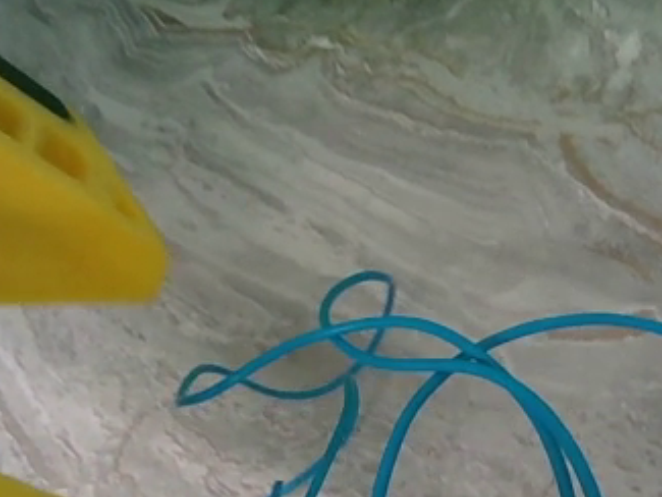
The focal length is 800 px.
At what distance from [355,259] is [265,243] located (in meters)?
0.027

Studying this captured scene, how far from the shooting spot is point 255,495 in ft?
0.642

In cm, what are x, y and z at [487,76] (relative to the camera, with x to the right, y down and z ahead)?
(4.1, -4.5, 20.9)

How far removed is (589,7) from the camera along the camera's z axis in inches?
8.05

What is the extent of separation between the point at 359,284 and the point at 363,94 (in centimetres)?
5.4

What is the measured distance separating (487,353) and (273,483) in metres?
0.062

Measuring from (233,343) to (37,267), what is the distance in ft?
0.212

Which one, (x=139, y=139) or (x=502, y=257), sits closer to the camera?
(x=502, y=257)

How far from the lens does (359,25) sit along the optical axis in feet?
0.757

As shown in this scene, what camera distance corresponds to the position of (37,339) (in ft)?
0.784

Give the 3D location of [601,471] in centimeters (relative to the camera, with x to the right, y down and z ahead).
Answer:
(5.9, 4.8, 16.6)

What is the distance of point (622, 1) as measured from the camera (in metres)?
0.202

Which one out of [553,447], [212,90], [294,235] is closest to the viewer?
[553,447]

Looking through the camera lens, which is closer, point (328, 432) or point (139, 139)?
point (328, 432)

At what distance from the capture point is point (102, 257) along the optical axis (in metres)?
0.161

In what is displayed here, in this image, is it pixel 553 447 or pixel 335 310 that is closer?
pixel 553 447

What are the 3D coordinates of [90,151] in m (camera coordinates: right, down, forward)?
(-0.048, -0.019, 0.164)

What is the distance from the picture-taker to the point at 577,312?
0.591ft

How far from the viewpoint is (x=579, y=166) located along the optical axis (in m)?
0.192

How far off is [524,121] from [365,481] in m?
0.098

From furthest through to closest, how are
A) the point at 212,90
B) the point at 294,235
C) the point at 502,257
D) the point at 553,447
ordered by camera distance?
the point at 212,90
the point at 294,235
the point at 502,257
the point at 553,447

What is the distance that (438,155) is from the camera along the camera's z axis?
207 mm

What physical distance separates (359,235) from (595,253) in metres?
0.060
